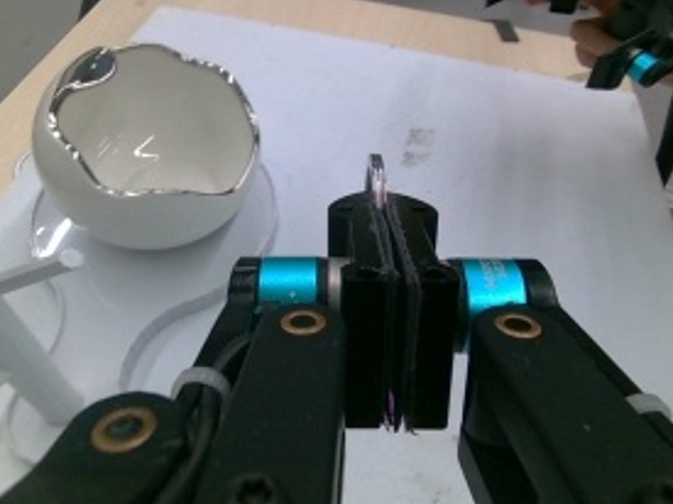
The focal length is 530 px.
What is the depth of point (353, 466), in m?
0.285
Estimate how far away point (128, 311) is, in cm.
31.6
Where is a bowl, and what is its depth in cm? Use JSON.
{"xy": [148, 133], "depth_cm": 36.9}
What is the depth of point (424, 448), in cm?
29.4
